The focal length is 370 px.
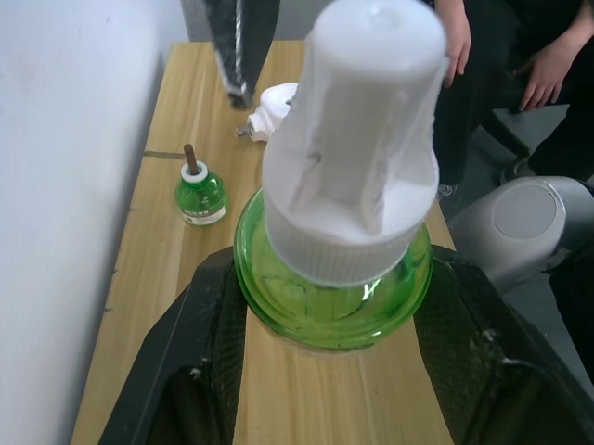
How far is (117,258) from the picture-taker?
12.89 inches

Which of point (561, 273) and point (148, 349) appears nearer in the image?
point (148, 349)

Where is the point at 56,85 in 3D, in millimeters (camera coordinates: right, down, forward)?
(-167, -95, 253)

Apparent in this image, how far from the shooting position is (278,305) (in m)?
0.070

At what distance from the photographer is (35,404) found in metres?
0.207

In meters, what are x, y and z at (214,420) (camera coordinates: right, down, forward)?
(-0.014, 0.034, 0.062)

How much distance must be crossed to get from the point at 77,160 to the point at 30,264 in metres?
0.097

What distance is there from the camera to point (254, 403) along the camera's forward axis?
247 millimetres

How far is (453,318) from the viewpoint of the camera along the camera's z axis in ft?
0.226

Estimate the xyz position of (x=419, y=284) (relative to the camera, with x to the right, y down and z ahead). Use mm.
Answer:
(25, 13, 73)

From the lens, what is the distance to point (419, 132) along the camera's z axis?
0.054 metres

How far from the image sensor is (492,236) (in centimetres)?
36.5

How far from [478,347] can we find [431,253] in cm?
2.1

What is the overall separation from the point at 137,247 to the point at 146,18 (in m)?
0.292

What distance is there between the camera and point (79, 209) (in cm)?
27.4

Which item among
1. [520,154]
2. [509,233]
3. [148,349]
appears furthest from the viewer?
[520,154]

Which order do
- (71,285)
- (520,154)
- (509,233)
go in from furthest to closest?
(520,154)
(509,233)
(71,285)

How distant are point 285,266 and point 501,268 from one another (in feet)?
1.179

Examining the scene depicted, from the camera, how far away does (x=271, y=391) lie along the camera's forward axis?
9.90 inches

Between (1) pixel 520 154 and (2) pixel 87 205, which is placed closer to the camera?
(2) pixel 87 205

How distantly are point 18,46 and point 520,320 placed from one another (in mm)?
284

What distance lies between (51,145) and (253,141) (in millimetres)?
187

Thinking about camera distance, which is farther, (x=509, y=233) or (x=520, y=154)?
(x=520, y=154)
